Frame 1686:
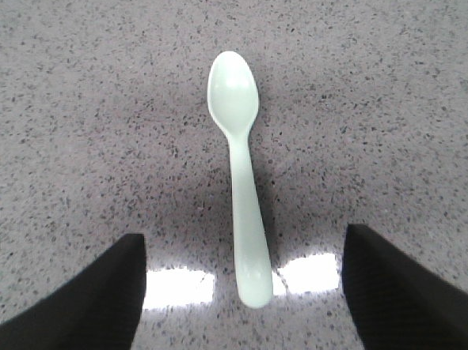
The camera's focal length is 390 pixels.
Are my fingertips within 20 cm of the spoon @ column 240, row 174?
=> yep
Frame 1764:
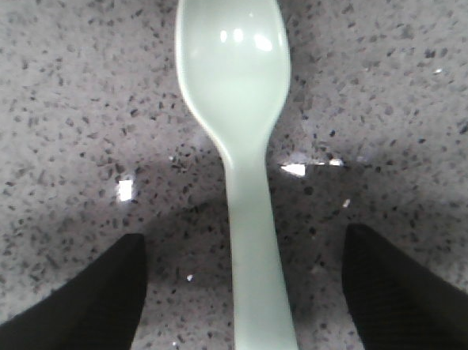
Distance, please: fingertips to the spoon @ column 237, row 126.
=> 4.0 cm
